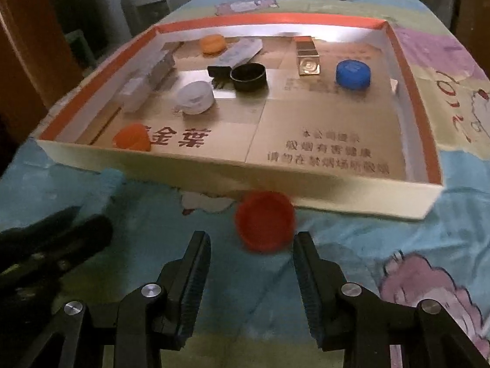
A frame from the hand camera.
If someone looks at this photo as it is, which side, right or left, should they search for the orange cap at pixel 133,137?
left
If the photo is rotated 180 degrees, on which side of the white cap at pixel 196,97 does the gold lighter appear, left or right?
left
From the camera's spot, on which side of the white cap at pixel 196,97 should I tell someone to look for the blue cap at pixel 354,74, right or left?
right
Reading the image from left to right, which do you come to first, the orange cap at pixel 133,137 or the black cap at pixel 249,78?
the orange cap
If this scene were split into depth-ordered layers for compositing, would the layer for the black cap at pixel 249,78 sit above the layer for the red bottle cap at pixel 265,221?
no
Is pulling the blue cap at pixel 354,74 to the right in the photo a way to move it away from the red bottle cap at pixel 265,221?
yes
